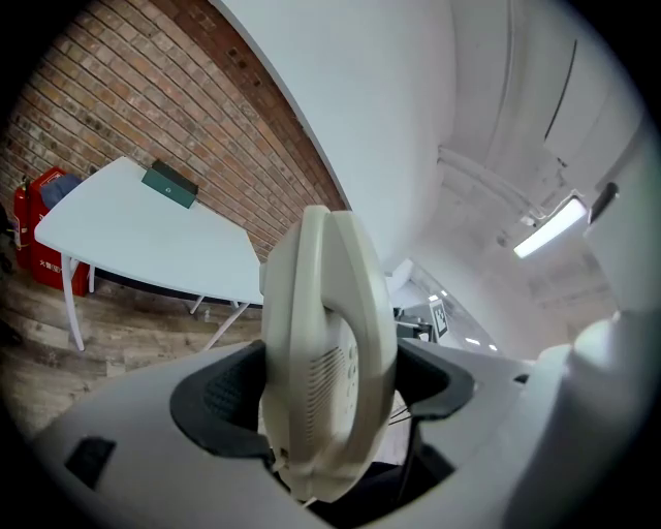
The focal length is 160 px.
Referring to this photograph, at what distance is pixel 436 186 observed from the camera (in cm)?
199.3

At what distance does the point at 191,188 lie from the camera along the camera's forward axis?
530 mm

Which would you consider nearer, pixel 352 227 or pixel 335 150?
pixel 352 227

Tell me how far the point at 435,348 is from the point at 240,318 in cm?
162.9

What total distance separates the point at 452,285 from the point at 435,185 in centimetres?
190.4

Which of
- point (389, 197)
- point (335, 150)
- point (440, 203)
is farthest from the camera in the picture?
point (440, 203)

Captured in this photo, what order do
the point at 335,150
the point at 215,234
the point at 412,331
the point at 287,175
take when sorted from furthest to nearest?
the point at 287,175 → the point at 335,150 → the point at 215,234 → the point at 412,331

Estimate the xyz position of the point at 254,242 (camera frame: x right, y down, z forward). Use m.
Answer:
(-0.553, -0.169, 1.075)

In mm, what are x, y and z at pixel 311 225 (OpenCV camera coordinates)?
(-12, -26, 102)

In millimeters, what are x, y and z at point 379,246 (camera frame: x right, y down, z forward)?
(712, -271, 2173)

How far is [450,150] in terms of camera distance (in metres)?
1.246

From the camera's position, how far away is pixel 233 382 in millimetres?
63

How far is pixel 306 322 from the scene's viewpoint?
0.292 ft

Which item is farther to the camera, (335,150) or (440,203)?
(440,203)

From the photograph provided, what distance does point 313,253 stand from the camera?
0.322 ft

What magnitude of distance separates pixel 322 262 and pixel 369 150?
1.162 metres

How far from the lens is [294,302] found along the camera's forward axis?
93mm

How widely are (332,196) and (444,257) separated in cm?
282.9

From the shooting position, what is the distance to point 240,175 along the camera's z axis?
706 millimetres

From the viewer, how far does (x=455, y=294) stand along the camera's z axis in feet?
8.216

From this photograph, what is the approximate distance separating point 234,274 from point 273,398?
57.7 cm

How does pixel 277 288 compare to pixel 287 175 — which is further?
pixel 287 175

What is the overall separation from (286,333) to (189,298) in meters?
1.367
